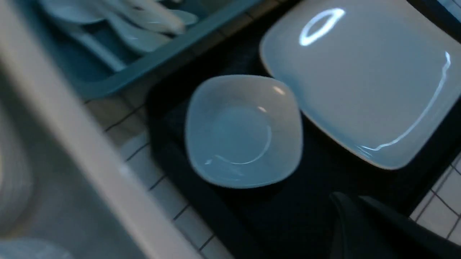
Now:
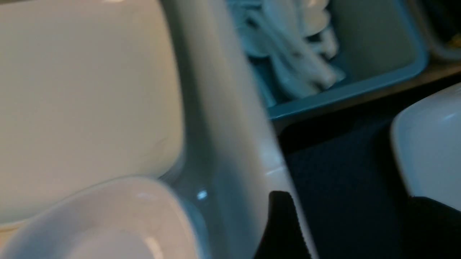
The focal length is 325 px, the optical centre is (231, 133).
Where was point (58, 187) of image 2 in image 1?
out of view
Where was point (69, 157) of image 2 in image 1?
out of view
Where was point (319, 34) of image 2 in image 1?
out of view
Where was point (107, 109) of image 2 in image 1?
out of view
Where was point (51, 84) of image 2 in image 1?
out of view
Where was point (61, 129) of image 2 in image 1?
out of view
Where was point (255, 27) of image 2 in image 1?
out of view
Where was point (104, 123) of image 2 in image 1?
out of view
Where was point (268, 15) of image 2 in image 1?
out of view
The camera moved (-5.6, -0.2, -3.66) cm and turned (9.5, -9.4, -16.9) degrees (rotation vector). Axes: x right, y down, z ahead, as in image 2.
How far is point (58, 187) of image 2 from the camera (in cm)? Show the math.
Match in image 1: out of view, so can't triangulate
Estimated depth ≈ 30.1 cm
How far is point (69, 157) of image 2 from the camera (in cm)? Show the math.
Match in image 1: out of view, so can't triangulate
Estimated depth ≈ 31.5 cm
